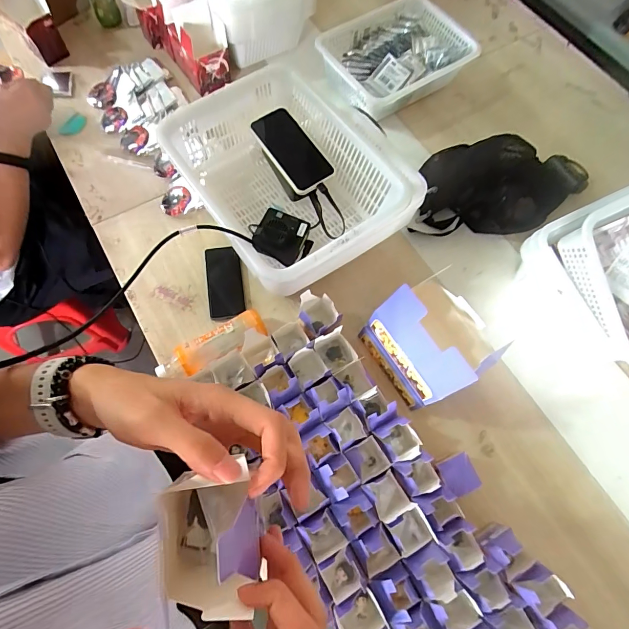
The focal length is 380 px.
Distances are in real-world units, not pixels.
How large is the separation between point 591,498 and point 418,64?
1.039 metres

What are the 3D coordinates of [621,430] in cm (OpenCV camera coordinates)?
(59.7, 22.9, 80.0)

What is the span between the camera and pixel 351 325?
30.80 inches

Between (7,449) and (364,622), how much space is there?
0.576m

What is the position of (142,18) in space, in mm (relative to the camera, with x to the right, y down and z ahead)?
(-454, -775, 985)

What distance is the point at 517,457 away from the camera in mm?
735

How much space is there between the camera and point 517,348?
2.722 feet

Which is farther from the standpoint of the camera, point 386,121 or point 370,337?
point 386,121

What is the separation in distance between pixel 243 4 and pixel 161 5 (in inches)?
7.56

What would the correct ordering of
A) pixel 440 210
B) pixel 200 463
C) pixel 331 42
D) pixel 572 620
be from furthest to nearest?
1. pixel 331 42
2. pixel 440 210
3. pixel 572 620
4. pixel 200 463

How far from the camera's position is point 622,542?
693 millimetres

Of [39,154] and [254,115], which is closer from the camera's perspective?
[254,115]

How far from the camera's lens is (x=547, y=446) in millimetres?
738

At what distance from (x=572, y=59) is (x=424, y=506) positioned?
1.293 meters

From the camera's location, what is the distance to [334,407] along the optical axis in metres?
0.672

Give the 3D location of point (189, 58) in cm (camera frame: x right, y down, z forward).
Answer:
(-31.6, -64.0, 94.9)

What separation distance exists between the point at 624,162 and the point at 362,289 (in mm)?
751

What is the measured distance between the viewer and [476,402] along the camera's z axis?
779 millimetres

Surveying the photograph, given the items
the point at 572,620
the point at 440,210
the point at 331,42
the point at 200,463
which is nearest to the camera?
the point at 200,463

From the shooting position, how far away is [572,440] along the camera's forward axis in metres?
0.807

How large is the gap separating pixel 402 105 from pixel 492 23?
49.3cm

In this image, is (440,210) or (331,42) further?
(331,42)

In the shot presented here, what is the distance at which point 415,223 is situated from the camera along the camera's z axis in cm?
91.5
